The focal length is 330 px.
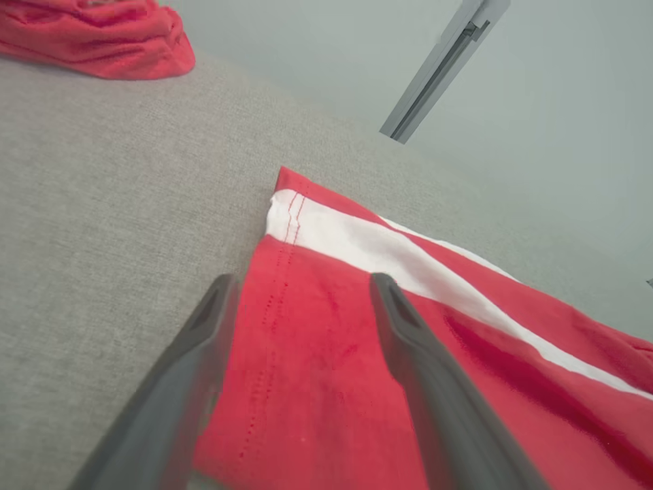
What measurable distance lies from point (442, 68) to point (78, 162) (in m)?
0.641

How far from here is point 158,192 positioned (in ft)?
0.531

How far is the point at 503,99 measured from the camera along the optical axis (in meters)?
0.660

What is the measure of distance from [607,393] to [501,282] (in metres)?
0.084

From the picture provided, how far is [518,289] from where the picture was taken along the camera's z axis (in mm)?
228

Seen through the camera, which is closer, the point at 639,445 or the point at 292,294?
the point at 292,294

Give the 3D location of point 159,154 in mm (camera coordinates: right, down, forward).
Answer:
(-92, -50, 178)

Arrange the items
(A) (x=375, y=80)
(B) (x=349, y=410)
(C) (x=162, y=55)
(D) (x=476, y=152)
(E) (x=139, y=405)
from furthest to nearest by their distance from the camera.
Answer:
(D) (x=476, y=152) → (A) (x=375, y=80) → (C) (x=162, y=55) → (B) (x=349, y=410) → (E) (x=139, y=405)

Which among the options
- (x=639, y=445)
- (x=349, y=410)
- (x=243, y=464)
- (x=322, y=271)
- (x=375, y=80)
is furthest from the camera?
(x=375, y=80)

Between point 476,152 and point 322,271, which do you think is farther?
point 476,152

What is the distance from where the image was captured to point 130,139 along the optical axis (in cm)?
17.6

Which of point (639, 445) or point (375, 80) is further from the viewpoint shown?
point (375, 80)

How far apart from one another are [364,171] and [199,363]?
0.232 meters

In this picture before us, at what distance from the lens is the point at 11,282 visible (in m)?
0.109

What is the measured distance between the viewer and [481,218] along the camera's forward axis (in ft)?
1.092

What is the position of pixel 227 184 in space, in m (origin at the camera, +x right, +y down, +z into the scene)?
(-0.056, -0.035, 0.188)

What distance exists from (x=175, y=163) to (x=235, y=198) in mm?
38

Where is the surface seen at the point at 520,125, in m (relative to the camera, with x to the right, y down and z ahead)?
(0.397, -0.246, 0.699)

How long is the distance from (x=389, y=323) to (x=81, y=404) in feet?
0.322

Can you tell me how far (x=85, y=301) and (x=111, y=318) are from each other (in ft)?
0.037

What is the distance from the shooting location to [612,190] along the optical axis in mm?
811

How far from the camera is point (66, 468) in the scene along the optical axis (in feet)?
0.297

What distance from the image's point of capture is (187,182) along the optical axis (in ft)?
0.571
